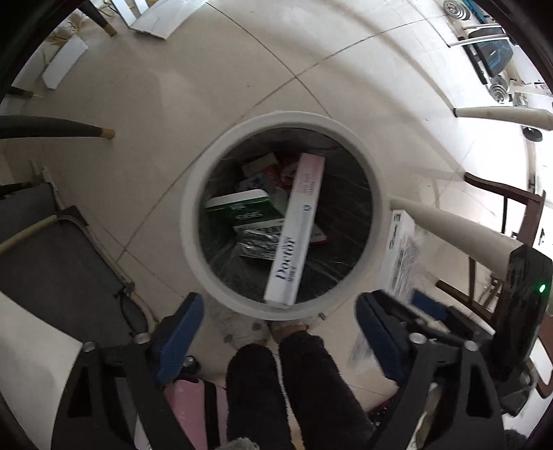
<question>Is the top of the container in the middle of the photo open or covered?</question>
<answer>Open</answer>
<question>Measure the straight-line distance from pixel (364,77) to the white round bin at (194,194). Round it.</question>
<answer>53cm</answer>
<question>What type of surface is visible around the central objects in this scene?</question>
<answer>A light tiled floor</answer>
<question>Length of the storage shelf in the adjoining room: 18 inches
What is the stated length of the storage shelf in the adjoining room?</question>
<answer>The stated length of the storage shelf is 18 inches.</answer>
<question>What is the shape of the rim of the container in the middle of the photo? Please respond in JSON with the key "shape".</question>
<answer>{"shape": "round"}</answer>
